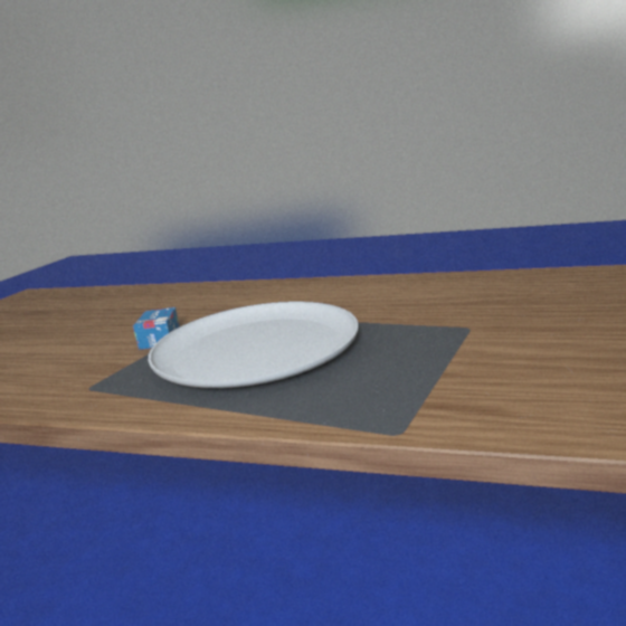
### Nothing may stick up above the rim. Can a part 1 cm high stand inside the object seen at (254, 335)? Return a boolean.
true

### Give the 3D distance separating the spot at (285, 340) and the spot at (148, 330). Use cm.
21

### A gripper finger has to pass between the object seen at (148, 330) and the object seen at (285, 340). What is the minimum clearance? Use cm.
1

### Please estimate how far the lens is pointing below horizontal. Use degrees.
18

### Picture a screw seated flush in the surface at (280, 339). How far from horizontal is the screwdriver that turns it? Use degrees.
90

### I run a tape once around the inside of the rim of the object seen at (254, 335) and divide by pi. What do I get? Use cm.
27

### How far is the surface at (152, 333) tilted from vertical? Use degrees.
0

